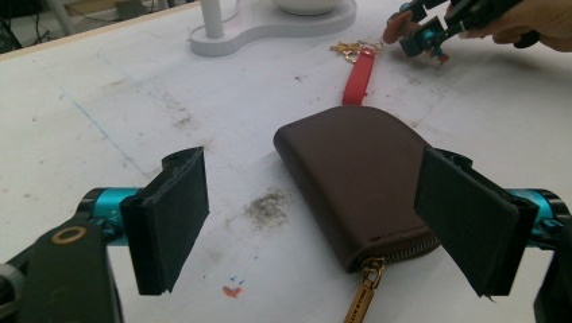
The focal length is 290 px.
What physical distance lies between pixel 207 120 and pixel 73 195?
0.354 feet

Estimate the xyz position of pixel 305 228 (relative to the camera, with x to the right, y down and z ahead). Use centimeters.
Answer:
(1.1, 4.0, 17.5)

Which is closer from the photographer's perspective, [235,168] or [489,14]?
[235,168]

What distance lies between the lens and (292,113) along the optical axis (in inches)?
9.97

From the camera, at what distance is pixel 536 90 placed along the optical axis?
0.286m

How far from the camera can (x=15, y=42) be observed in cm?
125.4

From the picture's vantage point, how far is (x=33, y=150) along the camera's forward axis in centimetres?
21.8

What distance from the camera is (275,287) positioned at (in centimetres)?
15.0

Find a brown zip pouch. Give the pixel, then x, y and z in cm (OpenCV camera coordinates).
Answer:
[358,175], at (4.2, 0.8, 17.0)

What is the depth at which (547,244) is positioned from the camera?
0.071 metres

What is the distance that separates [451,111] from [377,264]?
7.20 inches

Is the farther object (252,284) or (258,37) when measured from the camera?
(258,37)

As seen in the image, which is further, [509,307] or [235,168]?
[235,168]

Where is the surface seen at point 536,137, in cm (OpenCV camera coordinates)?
(20.4, -1.9, 23.7)

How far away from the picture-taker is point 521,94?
0.280 meters

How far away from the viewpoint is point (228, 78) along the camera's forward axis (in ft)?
0.961

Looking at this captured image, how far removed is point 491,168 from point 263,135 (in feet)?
0.560

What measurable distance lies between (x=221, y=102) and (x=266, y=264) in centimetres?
15.8
